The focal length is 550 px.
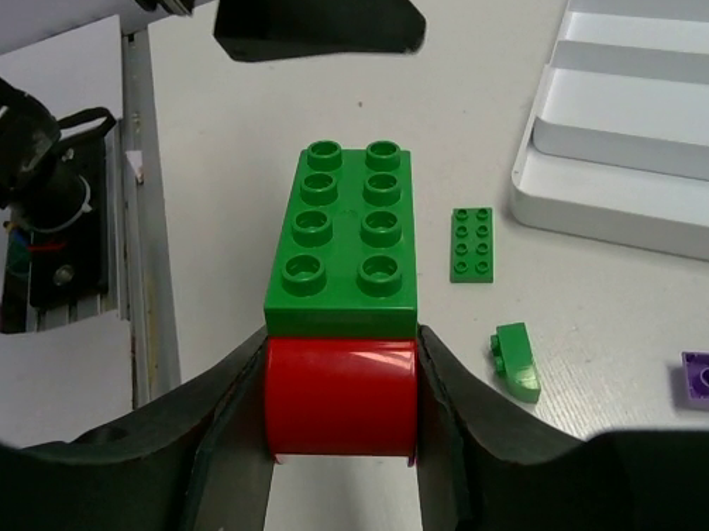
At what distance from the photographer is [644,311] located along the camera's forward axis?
38.3cm

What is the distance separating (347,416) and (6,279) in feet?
1.722

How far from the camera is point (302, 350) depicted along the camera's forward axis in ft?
0.383

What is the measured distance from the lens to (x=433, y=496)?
0.092 m

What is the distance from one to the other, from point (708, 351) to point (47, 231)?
1.812 ft

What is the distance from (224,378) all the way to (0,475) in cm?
6.5

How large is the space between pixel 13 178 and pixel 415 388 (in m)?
0.441

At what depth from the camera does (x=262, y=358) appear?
0.118 meters

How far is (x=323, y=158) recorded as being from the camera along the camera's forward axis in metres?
0.148

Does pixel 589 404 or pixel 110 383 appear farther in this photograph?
pixel 110 383

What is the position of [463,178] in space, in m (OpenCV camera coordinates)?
(0.093, -0.075, 0.473)

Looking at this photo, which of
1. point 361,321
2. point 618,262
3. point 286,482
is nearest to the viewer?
point 361,321

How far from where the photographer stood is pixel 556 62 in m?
0.497

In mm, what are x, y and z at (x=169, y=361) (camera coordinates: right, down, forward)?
(-150, 78, 451)

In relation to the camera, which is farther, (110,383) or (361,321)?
(110,383)

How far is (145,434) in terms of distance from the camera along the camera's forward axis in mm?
76

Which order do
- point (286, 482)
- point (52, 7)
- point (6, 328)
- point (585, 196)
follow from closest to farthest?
1. point (286, 482)
2. point (585, 196)
3. point (6, 328)
4. point (52, 7)

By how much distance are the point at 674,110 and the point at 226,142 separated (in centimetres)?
41.0

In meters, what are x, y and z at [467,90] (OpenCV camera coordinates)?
(0.107, -0.165, 0.519)

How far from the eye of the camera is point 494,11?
565 millimetres

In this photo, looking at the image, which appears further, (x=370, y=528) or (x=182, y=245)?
(x=182, y=245)

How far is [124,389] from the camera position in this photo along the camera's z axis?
438 millimetres

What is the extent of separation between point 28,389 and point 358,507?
293 mm
